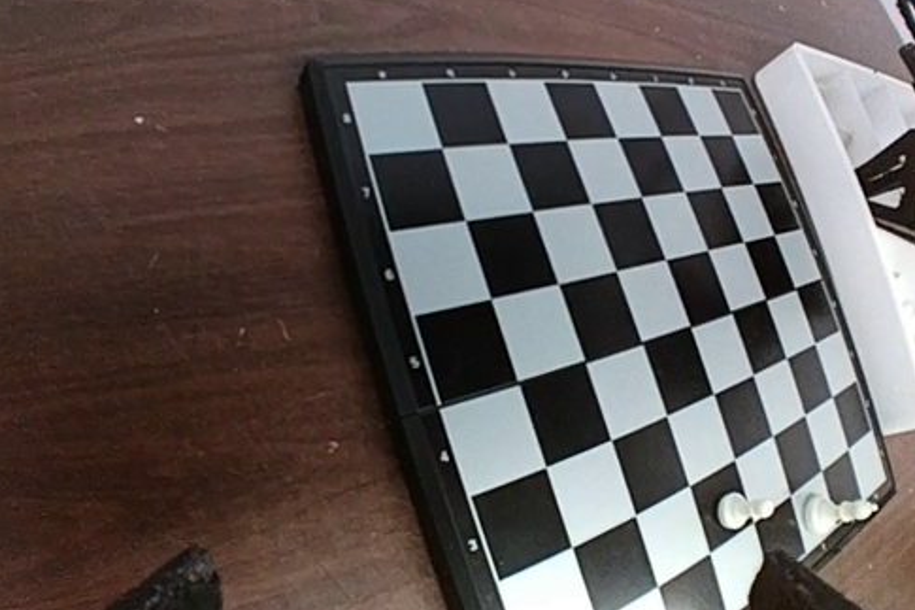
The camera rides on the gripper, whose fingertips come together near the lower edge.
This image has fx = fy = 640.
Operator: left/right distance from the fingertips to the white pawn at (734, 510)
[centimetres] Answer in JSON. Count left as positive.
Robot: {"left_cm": -10.7}
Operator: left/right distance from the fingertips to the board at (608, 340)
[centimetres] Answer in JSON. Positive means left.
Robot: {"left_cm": -4.8}
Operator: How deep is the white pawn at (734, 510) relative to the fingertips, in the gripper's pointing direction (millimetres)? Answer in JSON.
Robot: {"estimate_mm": 119}
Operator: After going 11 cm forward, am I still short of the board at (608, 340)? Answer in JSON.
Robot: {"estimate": true}
